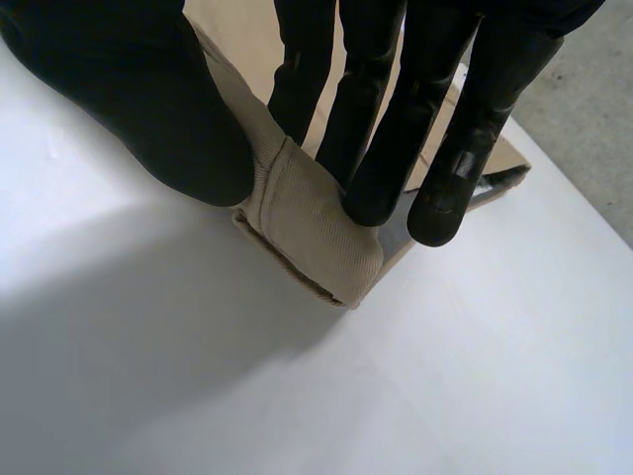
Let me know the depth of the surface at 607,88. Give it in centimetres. 51.9 centimetres
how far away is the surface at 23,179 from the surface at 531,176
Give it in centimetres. 51.4 centimetres
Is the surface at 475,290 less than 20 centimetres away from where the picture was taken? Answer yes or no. No
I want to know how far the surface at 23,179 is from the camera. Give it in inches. 5.6 inches
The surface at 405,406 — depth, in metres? 0.183 metres
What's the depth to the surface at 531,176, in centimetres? 48.4 centimetres
